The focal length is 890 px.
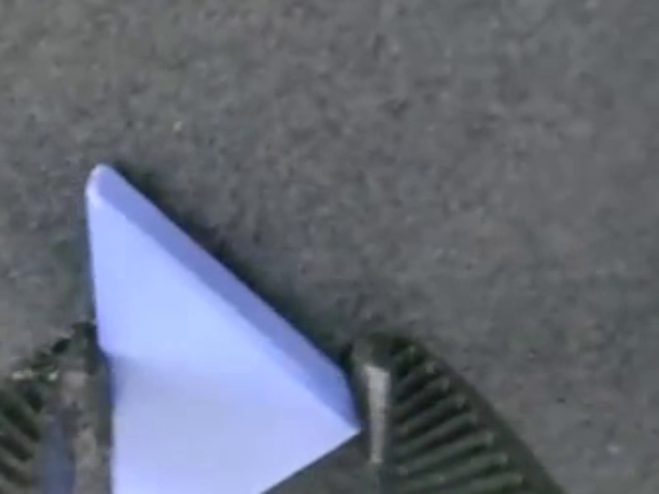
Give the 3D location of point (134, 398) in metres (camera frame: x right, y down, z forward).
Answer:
(-0.028, 0.022, 0.127)

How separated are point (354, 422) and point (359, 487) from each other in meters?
0.021

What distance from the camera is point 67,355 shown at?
0.387 ft

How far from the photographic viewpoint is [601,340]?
0.413 ft

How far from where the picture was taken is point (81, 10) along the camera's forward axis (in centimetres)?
9.9

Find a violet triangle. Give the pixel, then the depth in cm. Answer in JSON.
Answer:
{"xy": [191, 365], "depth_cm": 12.4}

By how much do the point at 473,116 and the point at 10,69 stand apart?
2.17 inches

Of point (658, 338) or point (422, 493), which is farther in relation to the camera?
point (658, 338)

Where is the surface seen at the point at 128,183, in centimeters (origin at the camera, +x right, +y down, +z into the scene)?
(-2.6, -0.8, 11.2)

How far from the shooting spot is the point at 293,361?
12.3 centimetres

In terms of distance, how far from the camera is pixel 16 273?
0.119 metres

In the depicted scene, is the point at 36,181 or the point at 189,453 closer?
the point at 36,181

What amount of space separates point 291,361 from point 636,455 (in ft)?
0.175

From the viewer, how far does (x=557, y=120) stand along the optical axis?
0.354 feet

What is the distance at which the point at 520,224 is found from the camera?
0.115 meters

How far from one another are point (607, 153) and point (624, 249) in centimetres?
1.4

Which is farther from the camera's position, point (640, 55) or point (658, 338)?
point (658, 338)

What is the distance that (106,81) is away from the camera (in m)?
0.104
